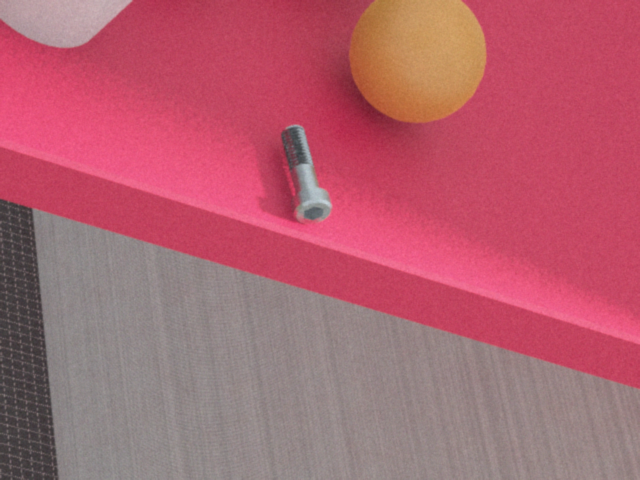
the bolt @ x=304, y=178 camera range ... 1.045 metres.
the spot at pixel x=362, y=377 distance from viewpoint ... 1.620 metres.
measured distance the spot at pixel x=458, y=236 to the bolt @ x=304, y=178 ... 0.086 metres.
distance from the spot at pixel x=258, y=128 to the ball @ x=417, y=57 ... 0.072 metres.
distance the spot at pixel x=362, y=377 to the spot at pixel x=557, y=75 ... 0.441 metres.
